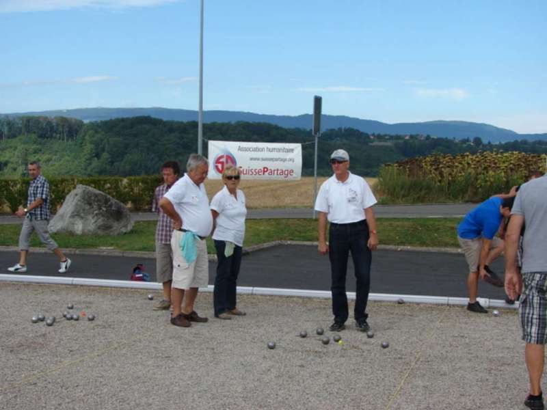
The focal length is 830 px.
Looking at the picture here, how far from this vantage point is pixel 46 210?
13328 millimetres

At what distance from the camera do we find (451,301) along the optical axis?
1052 cm

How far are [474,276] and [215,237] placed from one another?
3137 mm

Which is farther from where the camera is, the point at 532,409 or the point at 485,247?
the point at 485,247

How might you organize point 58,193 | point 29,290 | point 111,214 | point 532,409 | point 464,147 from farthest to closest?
point 464,147, point 58,193, point 111,214, point 29,290, point 532,409

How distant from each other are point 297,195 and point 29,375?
1076 inches

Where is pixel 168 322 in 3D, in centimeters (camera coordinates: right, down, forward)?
(-119, 133, 933)

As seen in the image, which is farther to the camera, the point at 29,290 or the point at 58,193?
the point at 58,193

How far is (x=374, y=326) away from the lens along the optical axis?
928 centimetres

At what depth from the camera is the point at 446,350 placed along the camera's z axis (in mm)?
8094

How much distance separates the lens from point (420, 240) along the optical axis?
18.4 metres

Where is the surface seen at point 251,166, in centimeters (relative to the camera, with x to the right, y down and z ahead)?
(-66, -114, 2438)

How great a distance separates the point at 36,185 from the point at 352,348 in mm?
6905

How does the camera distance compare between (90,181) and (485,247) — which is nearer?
(485,247)

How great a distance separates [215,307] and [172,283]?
71cm

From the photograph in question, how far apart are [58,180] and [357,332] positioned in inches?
802

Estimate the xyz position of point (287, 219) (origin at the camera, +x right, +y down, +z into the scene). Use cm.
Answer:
(38, 40, 2266)

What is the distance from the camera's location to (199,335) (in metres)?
8.71

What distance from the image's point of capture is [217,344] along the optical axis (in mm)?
8273

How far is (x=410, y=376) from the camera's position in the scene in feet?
23.3

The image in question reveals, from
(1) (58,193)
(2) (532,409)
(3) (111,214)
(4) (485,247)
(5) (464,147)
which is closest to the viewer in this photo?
(2) (532,409)

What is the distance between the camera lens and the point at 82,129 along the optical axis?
48.3m

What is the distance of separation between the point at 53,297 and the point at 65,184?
1706cm
